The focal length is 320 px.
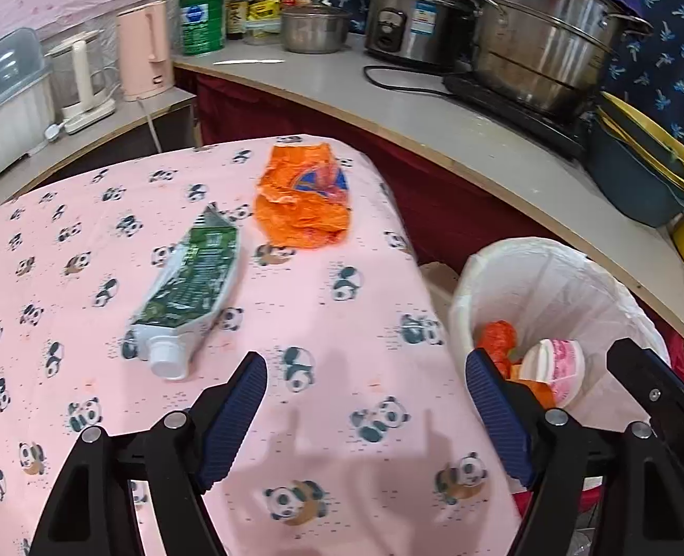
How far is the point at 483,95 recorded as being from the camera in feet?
1.470

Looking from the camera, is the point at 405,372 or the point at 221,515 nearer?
the point at 221,515

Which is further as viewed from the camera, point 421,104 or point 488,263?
point 421,104

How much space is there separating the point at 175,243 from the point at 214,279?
0.082 metres

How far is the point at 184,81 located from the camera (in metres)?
0.690

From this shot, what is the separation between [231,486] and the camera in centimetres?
15.9

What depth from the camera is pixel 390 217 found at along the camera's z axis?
1.034ft

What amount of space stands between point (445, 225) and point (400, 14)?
48.1cm

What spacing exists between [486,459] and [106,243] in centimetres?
38.4

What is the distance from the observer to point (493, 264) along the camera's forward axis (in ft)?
0.933

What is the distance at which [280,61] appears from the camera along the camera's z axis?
0.588 m

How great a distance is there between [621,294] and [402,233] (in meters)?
0.262

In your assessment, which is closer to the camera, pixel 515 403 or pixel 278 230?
pixel 515 403

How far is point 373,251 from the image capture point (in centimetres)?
27.9

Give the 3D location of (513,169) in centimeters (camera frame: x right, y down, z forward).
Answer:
(22.2, -14.1, 36.3)

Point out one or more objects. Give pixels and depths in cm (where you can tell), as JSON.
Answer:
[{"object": "crumpled orange bag", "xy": [305, 203], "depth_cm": 28.7}, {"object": "panda-print cloth", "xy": [74, 219]}]

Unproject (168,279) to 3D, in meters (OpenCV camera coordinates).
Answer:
(-0.144, 0.002, 0.241)

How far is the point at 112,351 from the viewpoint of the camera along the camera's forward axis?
20.4cm
